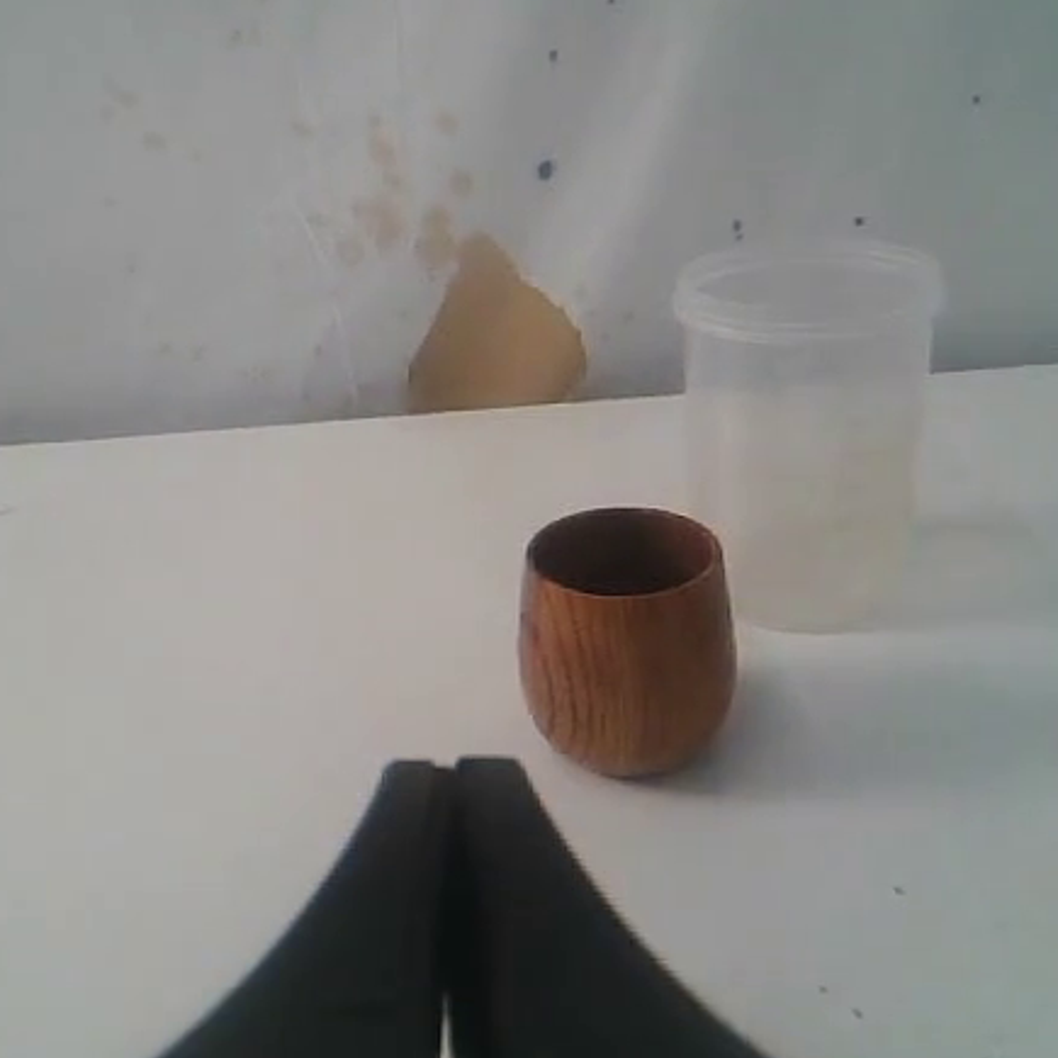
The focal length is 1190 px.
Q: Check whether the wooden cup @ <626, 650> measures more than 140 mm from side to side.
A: nope
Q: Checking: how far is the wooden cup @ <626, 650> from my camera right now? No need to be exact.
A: 388 mm from the camera.
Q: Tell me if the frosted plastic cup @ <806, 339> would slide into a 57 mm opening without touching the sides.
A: nope
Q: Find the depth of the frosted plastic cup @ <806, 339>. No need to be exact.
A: I'd estimate 450 mm.
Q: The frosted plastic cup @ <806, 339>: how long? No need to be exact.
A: 165 mm or so.
